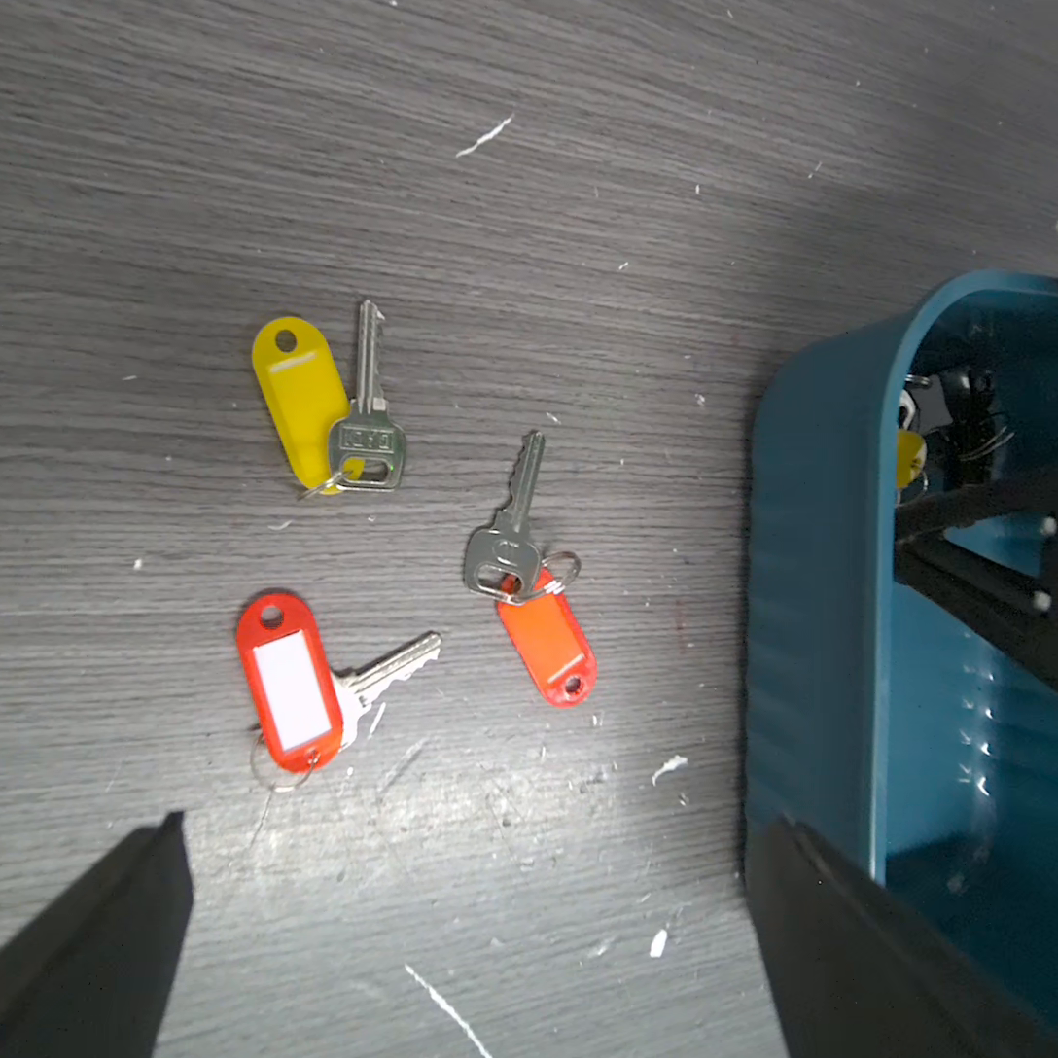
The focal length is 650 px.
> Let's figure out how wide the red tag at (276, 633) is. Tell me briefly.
0.9 inches
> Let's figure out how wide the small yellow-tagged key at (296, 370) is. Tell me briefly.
0.9 inches
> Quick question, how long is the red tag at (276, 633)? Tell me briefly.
around 1.9 inches
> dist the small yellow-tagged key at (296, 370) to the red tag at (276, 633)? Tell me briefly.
That's roughly 2.8 inches.
